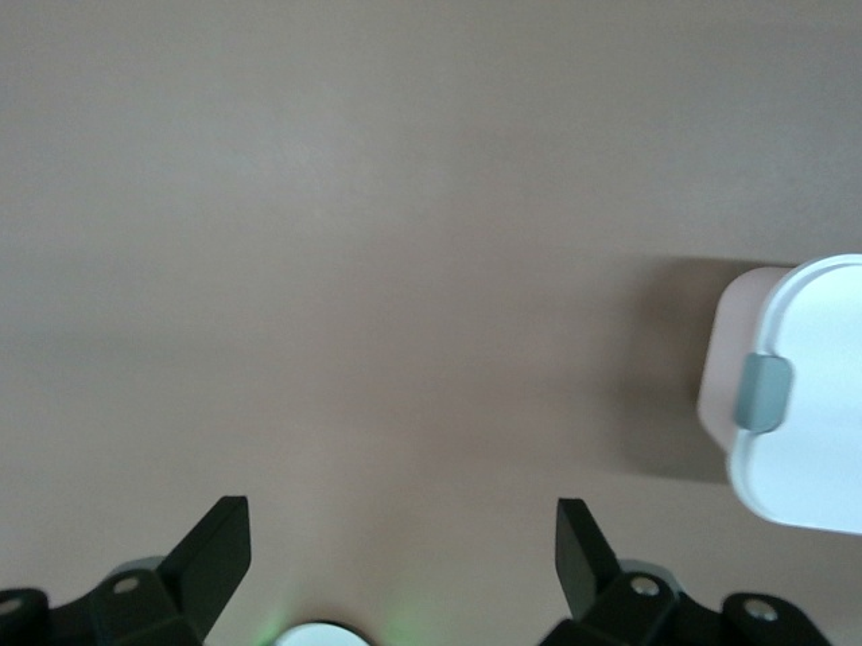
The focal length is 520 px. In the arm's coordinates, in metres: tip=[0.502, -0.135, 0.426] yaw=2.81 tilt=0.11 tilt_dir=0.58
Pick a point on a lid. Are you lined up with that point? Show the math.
Lid: at (798, 447)
Spot straight below the gripper: (451, 319)
Offset right in the image: about 0.295 m
Offset up in the image: about -0.089 m
Image right, in the arm's axes = (cos(yaw), sin(yaw)) = (cos(2.81), sin(2.81)) = (-0.946, 0.326)
Image up, in the arm's axes = (-sin(yaw), cos(yaw)) = (-0.326, -0.946)
Move = offset right * image right + offset up * image up = 0.295 * (-0.946, 0.326) + (-0.089) * (-0.326, -0.946) = (-0.250, 0.180) m
Goal = tip + move = (0.502, -0.135) + (-0.250, 0.180) = (0.252, 0.045) m
Distance to move = sqrt((-0.250)^2 + 0.180^2) = 0.308 m
Lined up (within 0.02 m)? 0.308 >= 0.02, so no
